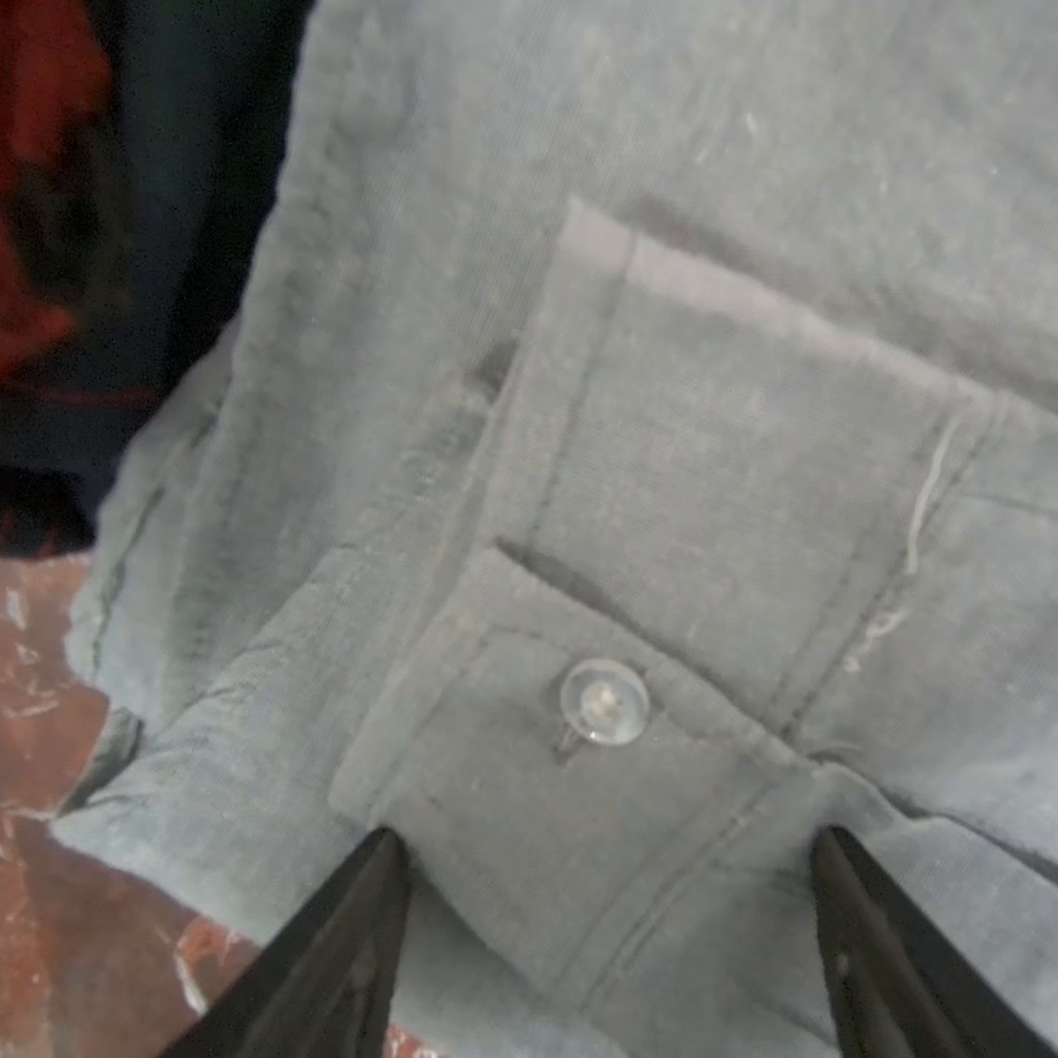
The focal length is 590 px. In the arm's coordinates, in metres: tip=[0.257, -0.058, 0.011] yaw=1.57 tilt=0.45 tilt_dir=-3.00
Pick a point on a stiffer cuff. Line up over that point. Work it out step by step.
Stiffer cuff: pixel (589, 778)
Spot straight below the gripper: (604, 870)
Gap right in the image: about -0.002 m
Gap up in the image: about 0.015 m
Image right, in the arm's axes = (cos(yaw), sin(yaw)) = (cos(1.57), sin(1.57)) = (0.001, 1.000)
Image up, in the arm's axes = (-sin(yaw), cos(yaw)) = (-1.000, 0.001)
Move = gap right * image right + gap up * image up = -0.002 * (0.001, 1.000) + 0.015 * (-1.000, 0.001) = (-0.015, -0.002) m
New position = tip + move = (0.257, -0.058) + (-0.015, -0.002) = (0.242, -0.060) m
Distance to move = sqrt((-0.015)^2 + (-0.002)^2) = 0.015 m
Lined up to begin with (within 0.02 m)? 0.015 < 0.02, so yes
